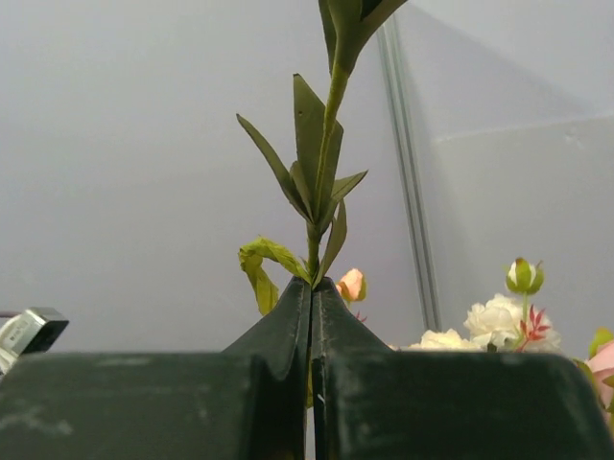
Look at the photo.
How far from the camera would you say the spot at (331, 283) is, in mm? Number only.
135
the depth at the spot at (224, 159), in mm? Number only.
768
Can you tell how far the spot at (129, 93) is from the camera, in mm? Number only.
703
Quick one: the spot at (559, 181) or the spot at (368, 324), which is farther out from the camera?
spot at (368, 324)
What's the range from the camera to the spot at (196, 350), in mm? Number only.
770
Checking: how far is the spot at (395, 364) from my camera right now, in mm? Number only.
33
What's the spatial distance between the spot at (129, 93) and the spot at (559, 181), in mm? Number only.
704
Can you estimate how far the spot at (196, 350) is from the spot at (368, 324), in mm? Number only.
371
